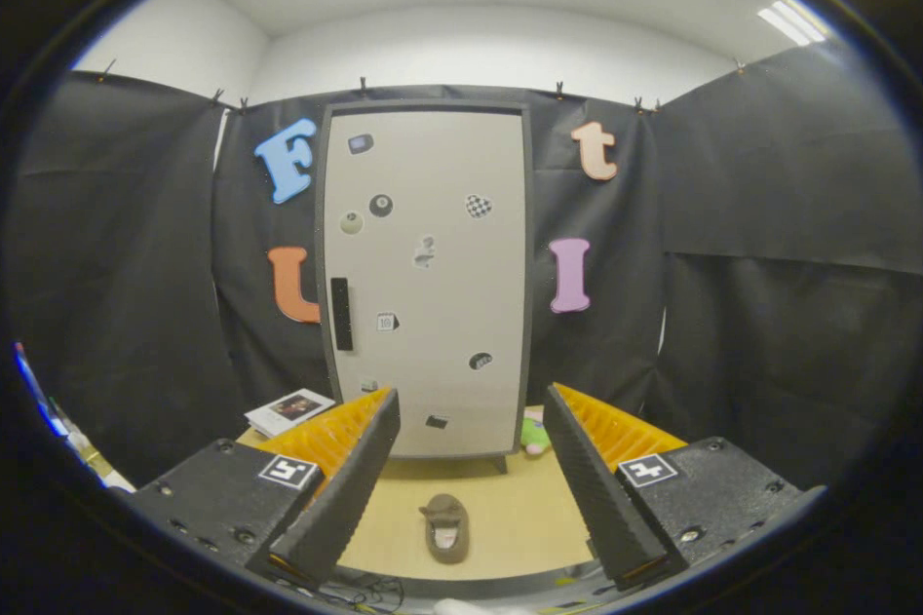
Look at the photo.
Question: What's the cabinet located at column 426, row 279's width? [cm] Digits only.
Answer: 38.7

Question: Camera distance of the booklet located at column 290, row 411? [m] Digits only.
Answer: 0.760

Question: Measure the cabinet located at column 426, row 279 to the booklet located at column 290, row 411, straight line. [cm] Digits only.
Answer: 66.5

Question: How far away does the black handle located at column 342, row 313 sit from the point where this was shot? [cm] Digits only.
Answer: 54.7

